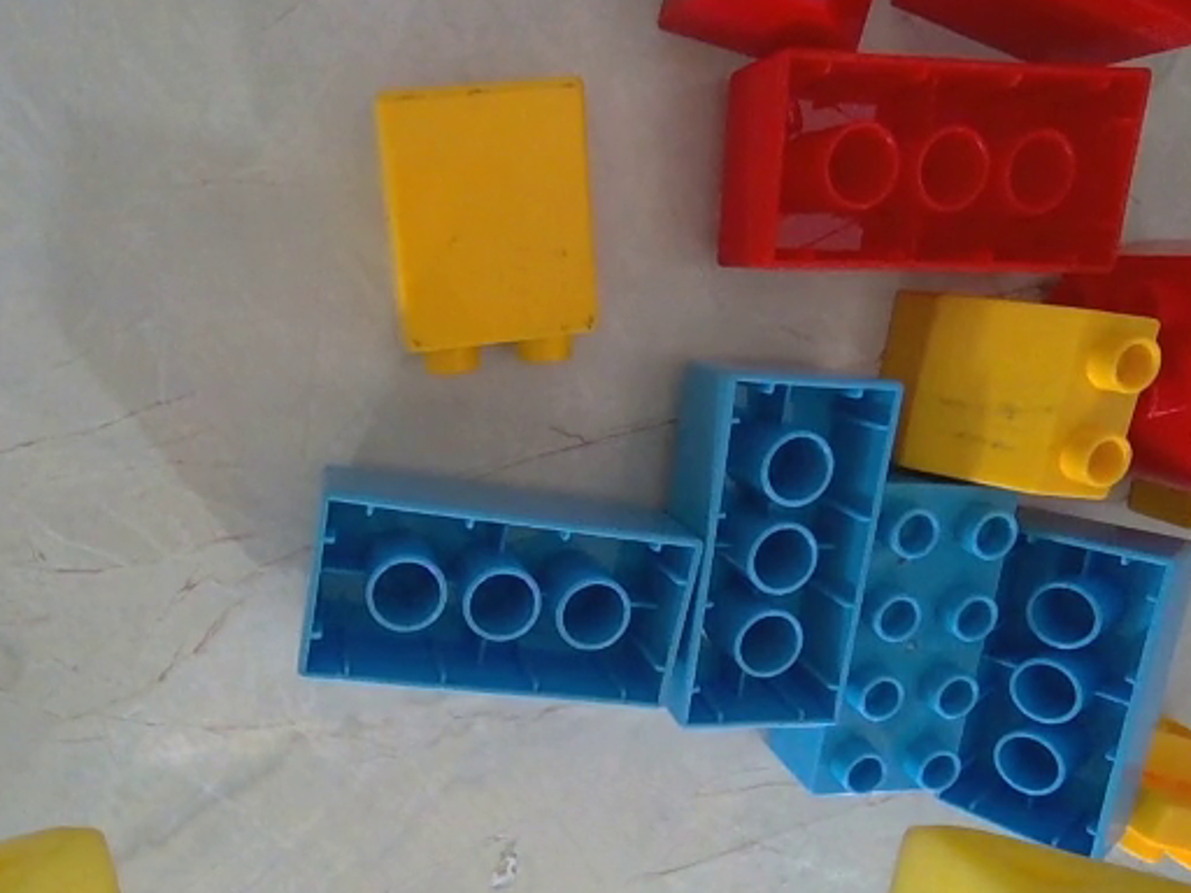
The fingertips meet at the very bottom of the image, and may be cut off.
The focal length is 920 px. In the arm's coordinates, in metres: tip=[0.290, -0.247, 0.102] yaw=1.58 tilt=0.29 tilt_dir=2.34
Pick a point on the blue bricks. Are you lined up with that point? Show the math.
Blue bricks: pixel (498, 598)
Going straight down, the gripper lands at: (420, 653)
Error right in the image ≈ 0.014 m
Error up in the image ≈ 0.008 m
Image right, in the arm's axes = (cos(yaw), sin(yaw)) = (cos(1.58), sin(1.58)) = (-0.009, 1.000)
Image up, in the arm's axes = (-sin(yaw), cos(yaw)) = (-1.000, -0.009)
Move = error right × image right + error up × image up = 0.014 × (-0.009, 1.000) + 0.008 × (-1.000, -0.009) = (-0.008, 0.014) m
New position = tip + move = (0.290, -0.247) + (-0.008, 0.014) = (0.282, -0.233) m
Length of the move = √((-0.008)² + 0.014²) = 0.016 m
Lined up (within 0.02 m)? 0.016 < 0.02, so yes
